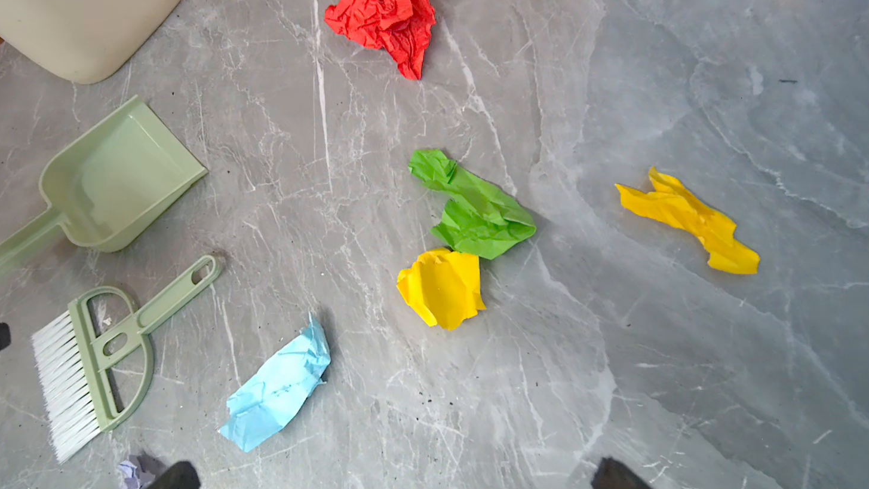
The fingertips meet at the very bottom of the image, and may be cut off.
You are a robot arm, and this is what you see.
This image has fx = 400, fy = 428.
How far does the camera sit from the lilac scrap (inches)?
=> 10.5
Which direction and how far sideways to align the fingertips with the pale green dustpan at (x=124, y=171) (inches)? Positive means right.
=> -9.8
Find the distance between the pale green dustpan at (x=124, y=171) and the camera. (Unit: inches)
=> 14.8
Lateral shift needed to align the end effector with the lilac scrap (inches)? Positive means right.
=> -6.8
